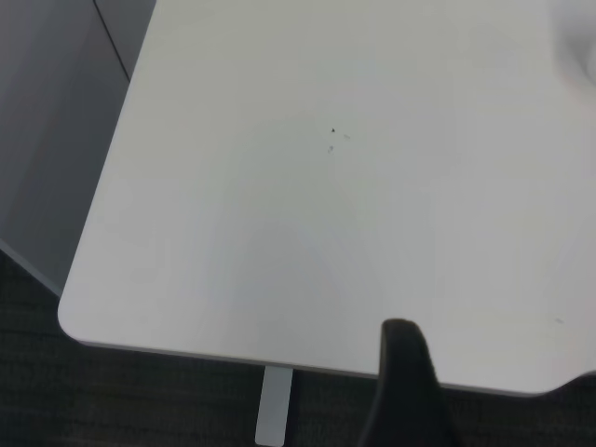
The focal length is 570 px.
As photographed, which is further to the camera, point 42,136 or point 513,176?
point 42,136

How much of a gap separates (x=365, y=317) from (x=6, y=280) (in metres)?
1.271

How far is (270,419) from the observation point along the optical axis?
4.124 feet

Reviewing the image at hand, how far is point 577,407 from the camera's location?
4.090 feet

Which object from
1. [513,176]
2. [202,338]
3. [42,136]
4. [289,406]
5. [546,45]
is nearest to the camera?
[202,338]

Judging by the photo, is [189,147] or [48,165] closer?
[189,147]

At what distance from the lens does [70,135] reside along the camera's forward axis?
1.020 meters

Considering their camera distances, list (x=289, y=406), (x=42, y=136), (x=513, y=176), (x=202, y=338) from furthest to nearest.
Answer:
1. (x=289, y=406)
2. (x=42, y=136)
3. (x=513, y=176)
4. (x=202, y=338)

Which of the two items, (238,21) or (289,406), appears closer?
(238,21)

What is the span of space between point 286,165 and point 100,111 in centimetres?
68.7

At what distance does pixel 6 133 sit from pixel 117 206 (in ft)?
1.386

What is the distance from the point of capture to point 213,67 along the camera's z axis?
0.616m

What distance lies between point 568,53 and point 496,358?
34.7 centimetres

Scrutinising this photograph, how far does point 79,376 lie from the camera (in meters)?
1.343

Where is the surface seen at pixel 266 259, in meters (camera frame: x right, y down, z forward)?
(-0.034, 0.026, 0.509)

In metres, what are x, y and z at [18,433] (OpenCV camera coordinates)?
(-0.642, 0.457, 1.291)

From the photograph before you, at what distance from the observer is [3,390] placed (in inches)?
52.55

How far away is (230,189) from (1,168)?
0.483m

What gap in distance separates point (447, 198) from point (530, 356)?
0.511ft

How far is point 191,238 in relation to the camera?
52.2 cm

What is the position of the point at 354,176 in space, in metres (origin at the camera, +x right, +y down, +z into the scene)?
(0.048, -0.052, 0.547)

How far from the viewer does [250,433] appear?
1.271m

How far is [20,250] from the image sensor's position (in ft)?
3.025
